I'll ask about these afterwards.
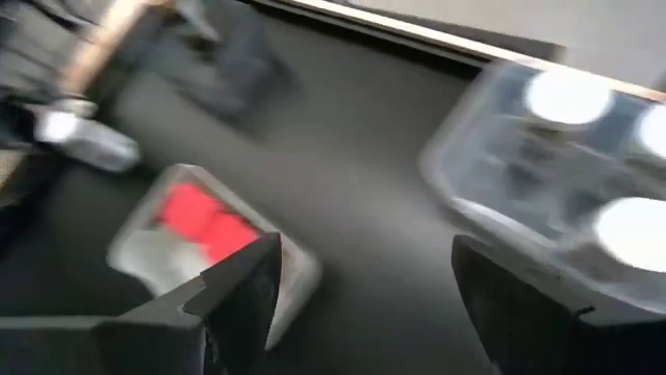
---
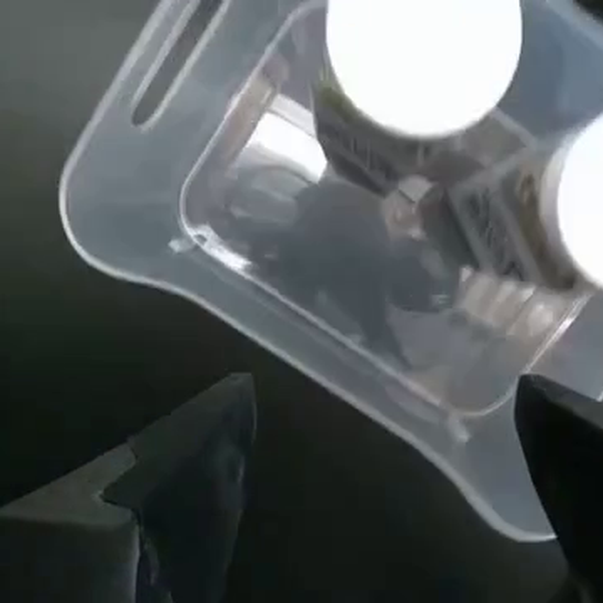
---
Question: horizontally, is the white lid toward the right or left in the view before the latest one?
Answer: right

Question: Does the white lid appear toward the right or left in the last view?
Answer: right

